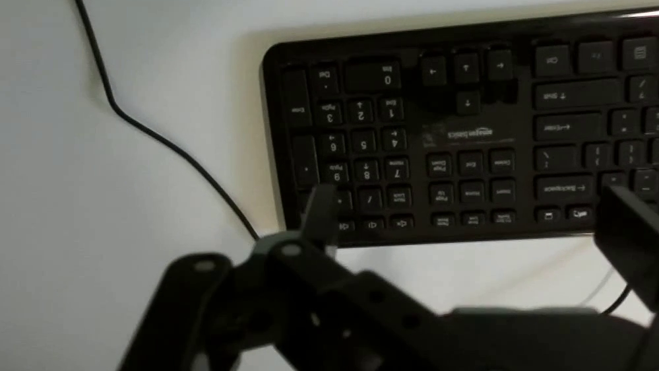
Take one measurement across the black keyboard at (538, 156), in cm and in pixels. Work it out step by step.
True size ≈ 13.3 cm
Edges: (526, 20), (546, 236)
Apparent size = sqrt((546 - 526)^2 + (236 - 20)^2) = 217 px
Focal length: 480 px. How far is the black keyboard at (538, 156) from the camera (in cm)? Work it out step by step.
Depth = focal length * true size / apparent size = 480 * 13.3 / 217 = 29.4 cm
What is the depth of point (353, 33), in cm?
29.5
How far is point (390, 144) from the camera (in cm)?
29.6
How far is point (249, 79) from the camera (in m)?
0.310
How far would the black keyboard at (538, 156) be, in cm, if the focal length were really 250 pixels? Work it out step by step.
Depth = focal length * true size / apparent size = 250 * 13.3 / 217 = 15.3 cm
